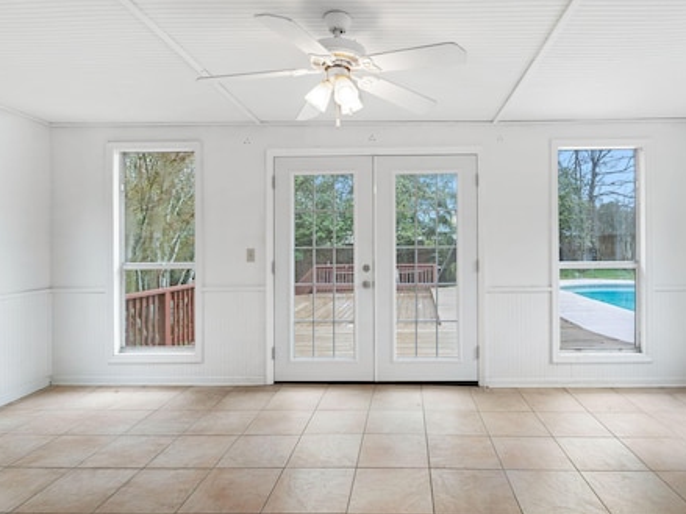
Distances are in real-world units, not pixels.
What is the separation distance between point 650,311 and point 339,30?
3546 millimetres

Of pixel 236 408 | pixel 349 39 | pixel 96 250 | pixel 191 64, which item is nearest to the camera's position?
pixel 349 39

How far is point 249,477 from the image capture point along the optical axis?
250 centimetres

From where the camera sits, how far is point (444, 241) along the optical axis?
4.00 m

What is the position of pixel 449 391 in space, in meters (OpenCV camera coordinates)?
(0.96, 1.20, 3.81)

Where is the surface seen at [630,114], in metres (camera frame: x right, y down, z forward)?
(2.53, -1.25, 3.60)

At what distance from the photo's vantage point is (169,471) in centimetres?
264

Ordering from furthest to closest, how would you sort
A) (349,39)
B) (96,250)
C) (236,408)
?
(96,250)
(236,408)
(349,39)

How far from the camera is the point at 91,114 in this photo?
412 centimetres

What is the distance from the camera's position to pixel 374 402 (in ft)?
11.8

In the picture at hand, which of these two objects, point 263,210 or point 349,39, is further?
point 263,210

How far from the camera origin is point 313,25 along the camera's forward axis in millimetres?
2404

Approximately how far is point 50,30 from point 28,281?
2.47 m

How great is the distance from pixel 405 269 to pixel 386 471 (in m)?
1.96

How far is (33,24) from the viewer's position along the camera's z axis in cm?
257

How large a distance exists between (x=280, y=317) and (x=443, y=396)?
5.42ft

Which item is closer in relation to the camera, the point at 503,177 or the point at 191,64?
the point at 191,64

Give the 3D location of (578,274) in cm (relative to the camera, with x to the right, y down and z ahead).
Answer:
(223, 16, 389)

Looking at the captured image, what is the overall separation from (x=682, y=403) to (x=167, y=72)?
4.59 metres

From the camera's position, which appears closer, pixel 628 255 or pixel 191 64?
pixel 191 64

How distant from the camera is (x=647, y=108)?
3436 millimetres

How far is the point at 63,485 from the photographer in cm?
255

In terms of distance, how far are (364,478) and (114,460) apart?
1546 millimetres
